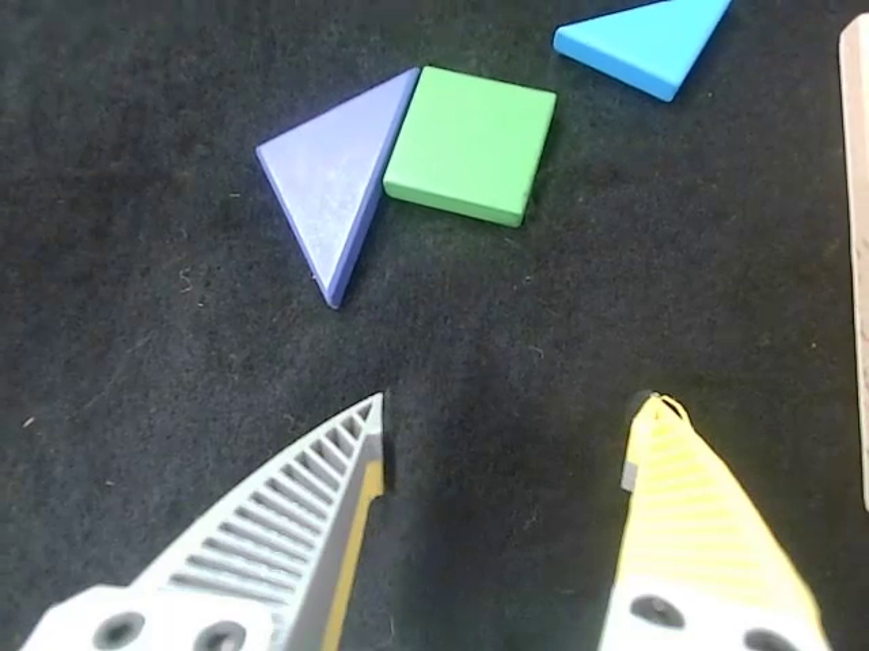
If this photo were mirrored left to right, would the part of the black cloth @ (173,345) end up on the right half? Yes.
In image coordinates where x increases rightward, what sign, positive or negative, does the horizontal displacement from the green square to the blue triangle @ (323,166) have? Negative.
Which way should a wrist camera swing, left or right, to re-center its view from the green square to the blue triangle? Left.
